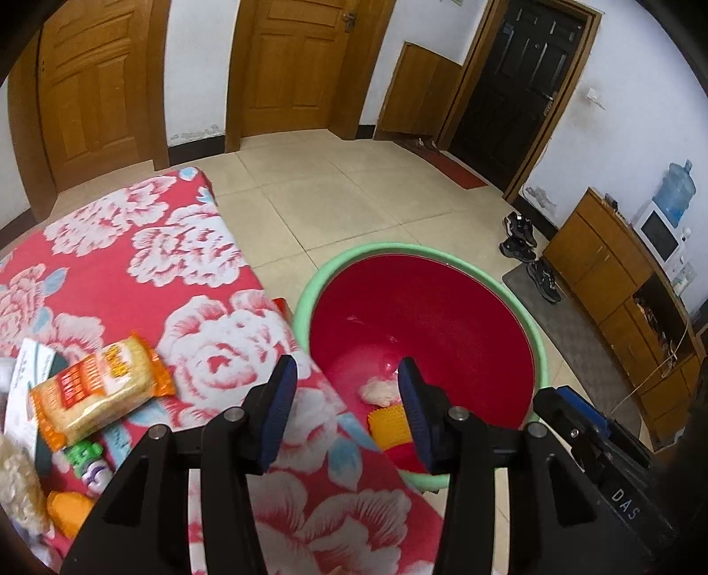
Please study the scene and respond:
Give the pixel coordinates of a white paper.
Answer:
(26, 380)

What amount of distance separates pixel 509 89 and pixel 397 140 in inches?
45.36

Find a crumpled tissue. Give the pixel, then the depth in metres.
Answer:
(379, 391), 0.399 metres

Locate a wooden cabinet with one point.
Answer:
(620,283)

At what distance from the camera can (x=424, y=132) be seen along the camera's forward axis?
2100mm

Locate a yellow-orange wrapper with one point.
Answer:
(390, 424)

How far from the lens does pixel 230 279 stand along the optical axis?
0.599 feet

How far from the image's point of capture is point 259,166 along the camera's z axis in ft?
4.355

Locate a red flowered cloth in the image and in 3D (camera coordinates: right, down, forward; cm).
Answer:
(132, 247), at (-19.0, -3.9, 17.8)

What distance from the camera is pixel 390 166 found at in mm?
1663

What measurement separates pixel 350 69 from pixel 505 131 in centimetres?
135.7

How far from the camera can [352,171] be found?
148.3 centimetres

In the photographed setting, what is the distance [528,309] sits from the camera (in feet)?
3.550

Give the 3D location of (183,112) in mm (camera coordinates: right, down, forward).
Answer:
(-894, -966, 1009)

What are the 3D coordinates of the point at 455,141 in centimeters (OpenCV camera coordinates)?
(100.5, -144.9, 217.9)

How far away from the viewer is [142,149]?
1.107 m

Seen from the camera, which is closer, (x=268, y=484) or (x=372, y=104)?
(x=268, y=484)

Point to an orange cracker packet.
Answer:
(97, 389)

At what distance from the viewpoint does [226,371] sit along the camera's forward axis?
142 mm

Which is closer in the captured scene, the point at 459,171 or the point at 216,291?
the point at 216,291

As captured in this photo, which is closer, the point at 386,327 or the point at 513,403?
the point at 513,403

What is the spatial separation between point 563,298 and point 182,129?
2.356 m

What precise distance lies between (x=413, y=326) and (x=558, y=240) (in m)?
1.447
